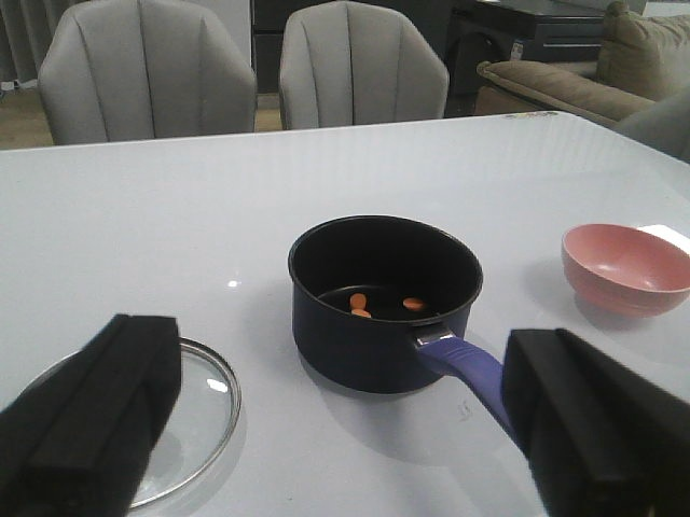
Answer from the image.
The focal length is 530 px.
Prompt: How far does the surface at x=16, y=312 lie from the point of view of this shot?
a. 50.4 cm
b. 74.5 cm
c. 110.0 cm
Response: a

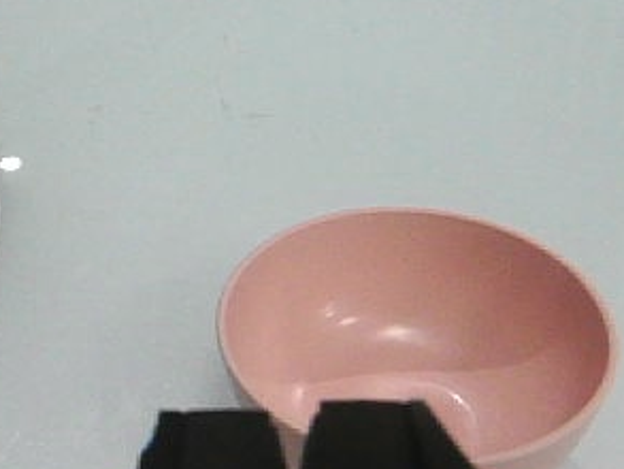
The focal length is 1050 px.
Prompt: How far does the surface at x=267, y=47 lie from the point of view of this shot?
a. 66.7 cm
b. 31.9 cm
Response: a

